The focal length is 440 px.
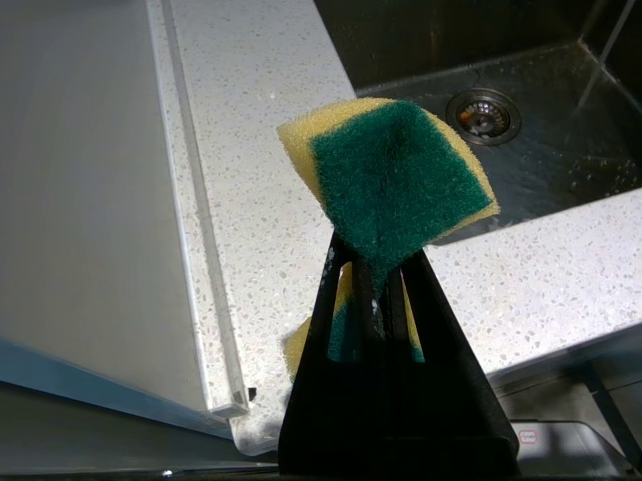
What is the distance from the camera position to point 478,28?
2.192 ft

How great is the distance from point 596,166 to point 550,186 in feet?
0.273

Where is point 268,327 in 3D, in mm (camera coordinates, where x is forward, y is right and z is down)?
(302, -37, 60)

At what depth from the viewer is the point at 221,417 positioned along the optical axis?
0.868 feet

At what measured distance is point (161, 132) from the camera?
29.9 centimetres

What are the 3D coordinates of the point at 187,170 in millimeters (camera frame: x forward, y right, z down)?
(309, -94, -49)

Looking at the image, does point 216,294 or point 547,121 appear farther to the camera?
point 547,121

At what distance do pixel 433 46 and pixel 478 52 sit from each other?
87 mm

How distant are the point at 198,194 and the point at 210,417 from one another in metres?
0.150

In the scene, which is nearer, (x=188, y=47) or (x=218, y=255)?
(x=218, y=255)

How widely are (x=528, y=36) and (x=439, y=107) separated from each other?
0.627ft

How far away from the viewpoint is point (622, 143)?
653 millimetres

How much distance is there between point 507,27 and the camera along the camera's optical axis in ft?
2.229

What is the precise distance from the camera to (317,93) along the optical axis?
40.2cm

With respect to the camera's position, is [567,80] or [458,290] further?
[567,80]

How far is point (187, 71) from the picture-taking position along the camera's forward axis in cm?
40.3

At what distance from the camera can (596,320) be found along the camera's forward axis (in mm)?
303

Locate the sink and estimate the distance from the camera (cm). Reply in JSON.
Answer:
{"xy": [634, 100], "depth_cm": 68.0}

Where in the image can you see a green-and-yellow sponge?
[389, 178]
